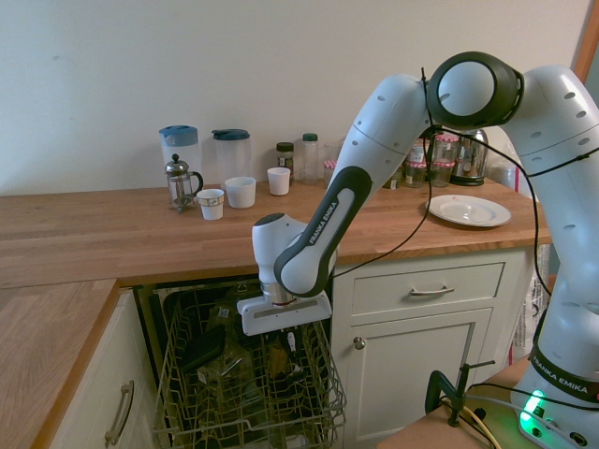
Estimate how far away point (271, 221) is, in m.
0.746
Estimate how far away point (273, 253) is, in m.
0.750
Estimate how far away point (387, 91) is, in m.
0.590
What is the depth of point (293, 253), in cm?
65.1
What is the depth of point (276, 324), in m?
0.822
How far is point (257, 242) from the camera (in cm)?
75.5
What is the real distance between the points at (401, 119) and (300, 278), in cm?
30.8
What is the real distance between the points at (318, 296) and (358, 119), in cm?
38.6
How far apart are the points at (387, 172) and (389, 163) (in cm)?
1.6
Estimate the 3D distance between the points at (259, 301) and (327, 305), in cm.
14.8
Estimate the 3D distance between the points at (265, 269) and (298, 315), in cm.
13.8
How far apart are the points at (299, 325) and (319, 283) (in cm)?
22.3
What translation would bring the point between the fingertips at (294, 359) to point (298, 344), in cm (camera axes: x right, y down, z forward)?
0.9, -4.2, -2.2
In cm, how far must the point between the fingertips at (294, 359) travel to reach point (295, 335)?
7.2
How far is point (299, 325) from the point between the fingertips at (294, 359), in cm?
9.8
